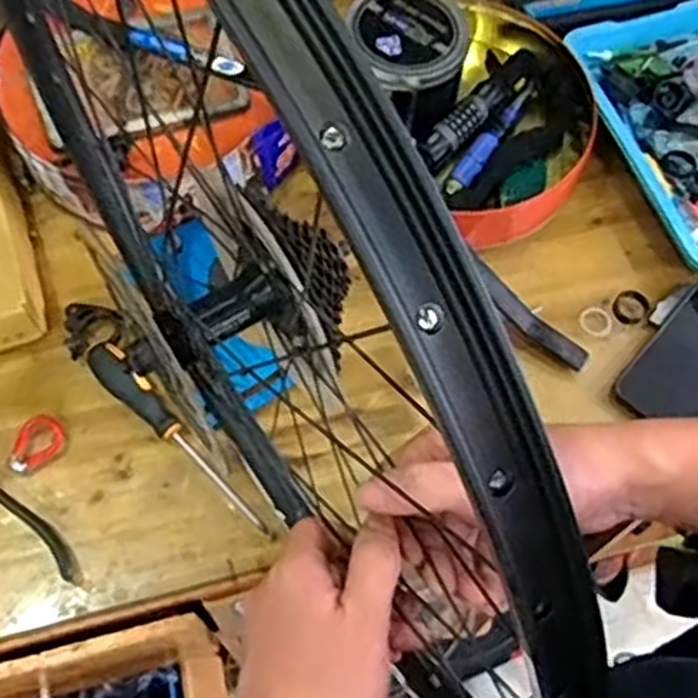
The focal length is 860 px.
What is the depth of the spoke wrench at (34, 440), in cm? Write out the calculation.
Edges: (38, 414), (38, 470)
Physical size across the line of sight ~ 4.7 cm
Size in pixels = 470 - 414 = 56 px
Depth = focal length * physical size / size in pixels = 860 * 4.7 / 56 = 72.2 cm
